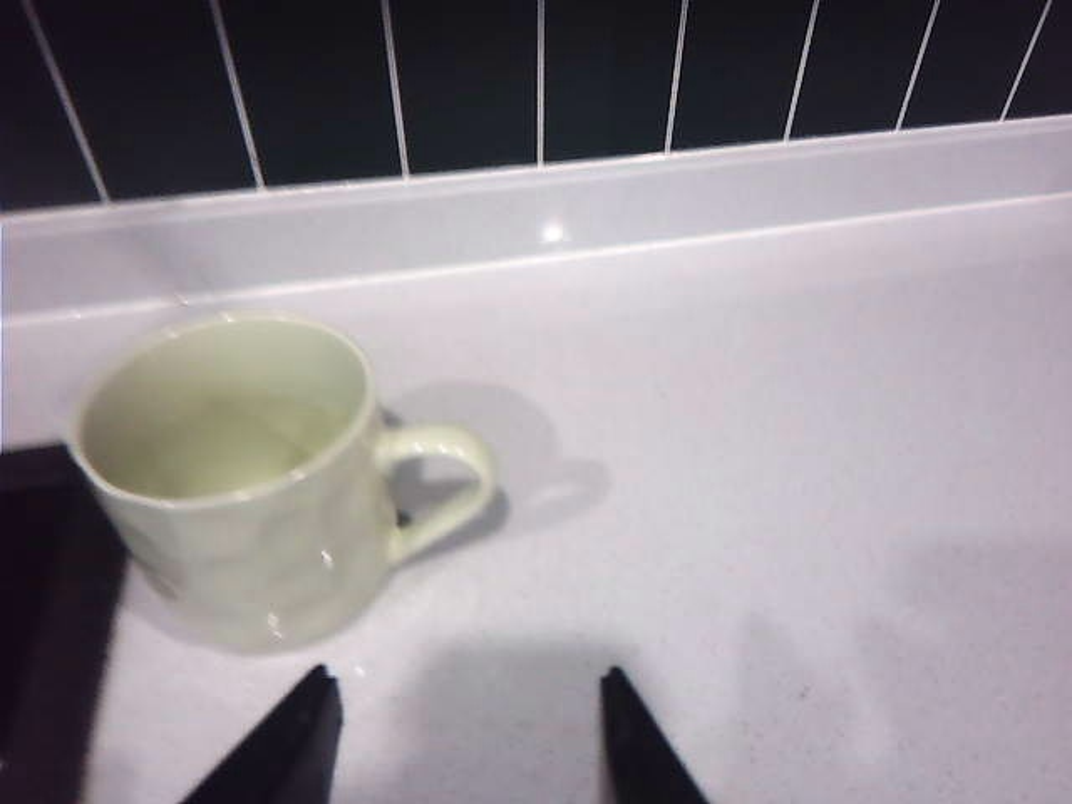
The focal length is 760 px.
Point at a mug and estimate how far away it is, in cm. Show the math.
Location: (237, 451)
Edges: (165, 330), (378, 587)
Size in the image = √((378 − 165)² + (587 − 330)²) = 334 px
Real size ≈ 11.6 cm
Distance = focal length × real size / size in the image = 760 × 11.6 / 334 = 26.4 cm
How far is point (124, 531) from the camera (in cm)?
22.5
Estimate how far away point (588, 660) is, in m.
0.272
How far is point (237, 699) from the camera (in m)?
0.259
